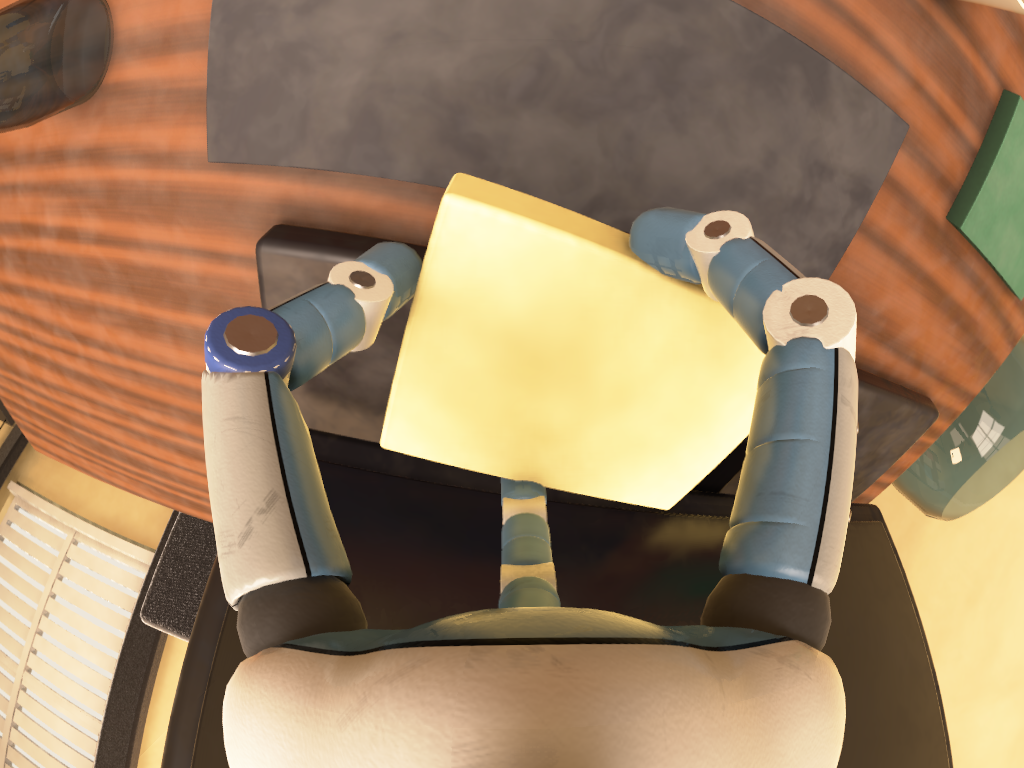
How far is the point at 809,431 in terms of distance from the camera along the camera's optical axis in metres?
0.052

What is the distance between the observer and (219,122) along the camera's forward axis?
0.221 metres

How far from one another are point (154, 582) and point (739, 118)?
1.418 meters

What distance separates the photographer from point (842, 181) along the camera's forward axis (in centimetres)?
23.8

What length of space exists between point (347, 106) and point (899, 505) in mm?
2089

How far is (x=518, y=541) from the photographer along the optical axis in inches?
5.75

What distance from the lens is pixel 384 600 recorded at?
0.248m

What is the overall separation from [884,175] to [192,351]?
2.187ft

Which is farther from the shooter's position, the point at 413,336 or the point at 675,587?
the point at 675,587

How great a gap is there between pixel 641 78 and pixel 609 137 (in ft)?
0.146

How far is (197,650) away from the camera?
186 millimetres

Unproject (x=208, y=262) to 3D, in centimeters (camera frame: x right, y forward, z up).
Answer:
(-27.1, 31.7, 10.8)

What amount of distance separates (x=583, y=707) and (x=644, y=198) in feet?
0.971

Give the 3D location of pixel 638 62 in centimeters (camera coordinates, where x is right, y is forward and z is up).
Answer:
(7.5, 20.5, 19.1)

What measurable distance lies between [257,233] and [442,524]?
0.272 m

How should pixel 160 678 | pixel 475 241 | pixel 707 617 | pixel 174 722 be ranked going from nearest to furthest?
1. pixel 707 617
2. pixel 475 241
3. pixel 174 722
4. pixel 160 678

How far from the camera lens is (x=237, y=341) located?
0.219 ft

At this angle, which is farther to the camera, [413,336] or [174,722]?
[174,722]

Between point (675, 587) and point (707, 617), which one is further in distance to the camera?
point (675, 587)

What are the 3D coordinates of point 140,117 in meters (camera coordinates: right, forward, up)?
(-0.300, 0.217, 0.215)

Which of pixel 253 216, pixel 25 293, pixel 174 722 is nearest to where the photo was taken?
pixel 174 722

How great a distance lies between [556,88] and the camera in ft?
0.722

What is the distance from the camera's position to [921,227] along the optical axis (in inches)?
10.38
